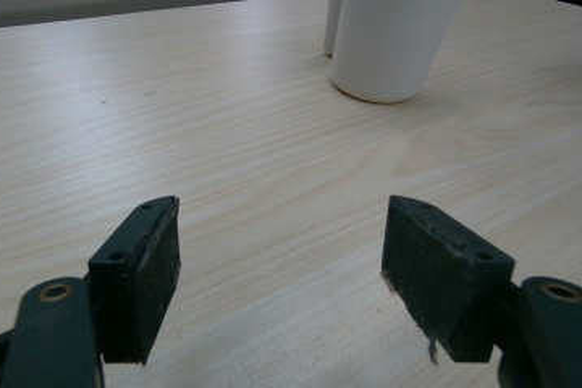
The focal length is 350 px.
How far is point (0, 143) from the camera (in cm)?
21.3
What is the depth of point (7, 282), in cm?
14.0
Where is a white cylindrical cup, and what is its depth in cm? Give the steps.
Pixel: (390, 29)
Endpoints: (335, 51), (435, 51)
Size in pixels = 435 - 335 = 100 px
Real size ≈ 6.7 cm
Distance = focal length * real size / size in pixels = 350 * 6.7 / 100 = 23.4 cm
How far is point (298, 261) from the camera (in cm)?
15.1
